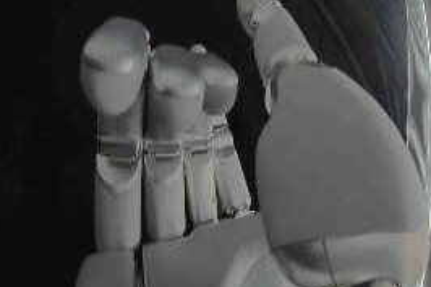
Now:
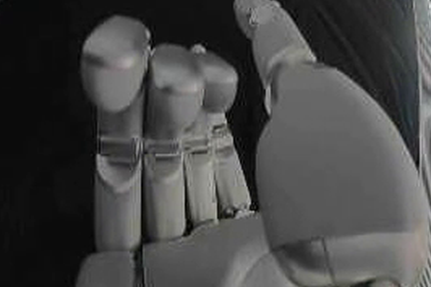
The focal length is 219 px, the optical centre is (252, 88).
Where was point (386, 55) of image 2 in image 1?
[377, 46]
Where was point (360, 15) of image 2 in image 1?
[352, 4]
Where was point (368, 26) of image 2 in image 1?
[360, 16]
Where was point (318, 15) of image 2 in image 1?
[309, 0]
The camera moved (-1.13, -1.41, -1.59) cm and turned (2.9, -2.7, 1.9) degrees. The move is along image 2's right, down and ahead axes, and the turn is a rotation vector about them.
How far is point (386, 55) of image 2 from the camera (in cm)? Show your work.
In image 1: (377, 46)
Lens distortion: too large to triangulate
Estimated depth ~ 150.3 cm
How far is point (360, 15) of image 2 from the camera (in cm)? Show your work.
In image 1: (352, 4)
Lens distortion: too large to triangulate
Estimated depth ~ 135.8 cm
